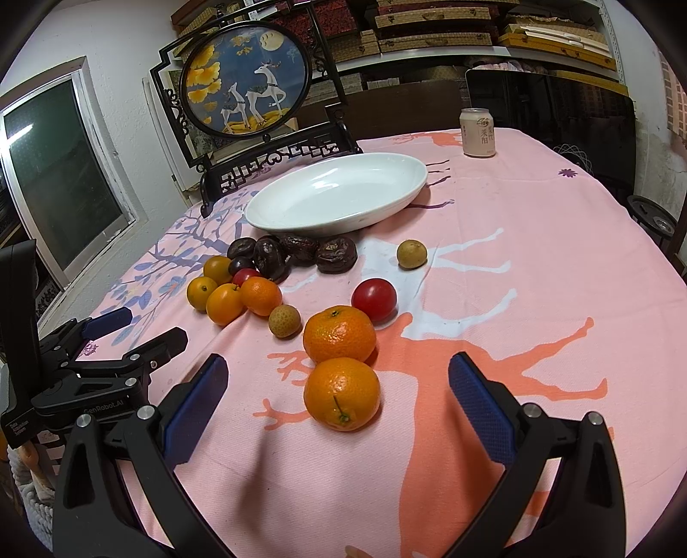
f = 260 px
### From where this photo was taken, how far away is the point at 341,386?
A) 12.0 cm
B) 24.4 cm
A

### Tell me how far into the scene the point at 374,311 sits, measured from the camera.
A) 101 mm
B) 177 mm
B

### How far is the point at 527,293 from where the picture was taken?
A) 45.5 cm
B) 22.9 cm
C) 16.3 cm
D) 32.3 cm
C

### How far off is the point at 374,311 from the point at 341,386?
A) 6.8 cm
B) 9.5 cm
A

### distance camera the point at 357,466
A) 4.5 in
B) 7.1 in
A

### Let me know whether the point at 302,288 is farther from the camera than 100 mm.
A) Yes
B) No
A

